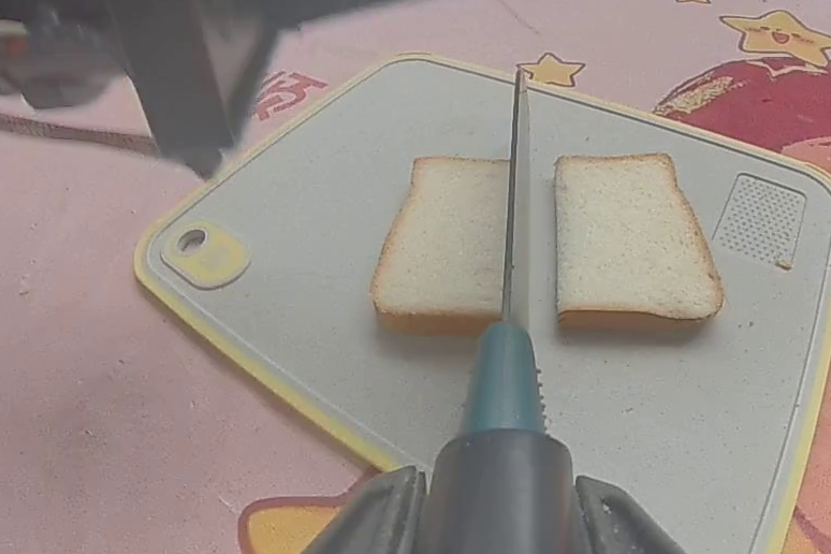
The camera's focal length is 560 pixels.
The board @ <696, 423> or the bread @ <631, 235>, which one's closer? Return JSON.

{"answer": "board"}

What does the bread @ <631, 235> measure across? Report lengths in inches. Return JSON.

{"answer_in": 2.2}

how far away is the board @ <696, 423> from the bread @ <631, 235>
Report lengths in inches. Return JSON.

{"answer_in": 2.8}

